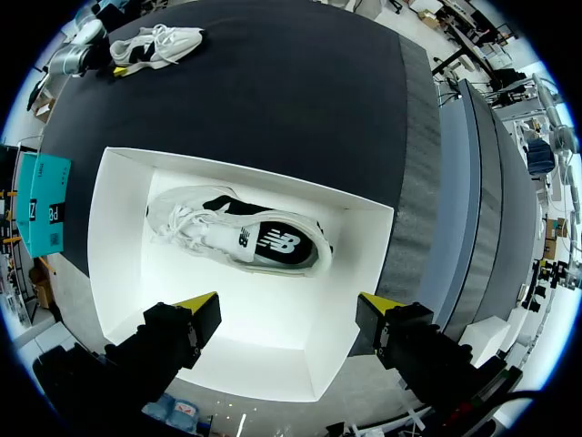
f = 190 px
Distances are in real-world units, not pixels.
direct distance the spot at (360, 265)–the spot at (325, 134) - 23.3 centimetres.
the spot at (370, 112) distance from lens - 32.3 centimetres.
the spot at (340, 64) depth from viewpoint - 31.1 centimetres.
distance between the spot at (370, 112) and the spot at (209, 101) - 32.3 centimetres.
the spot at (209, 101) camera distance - 29.5 centimetres.
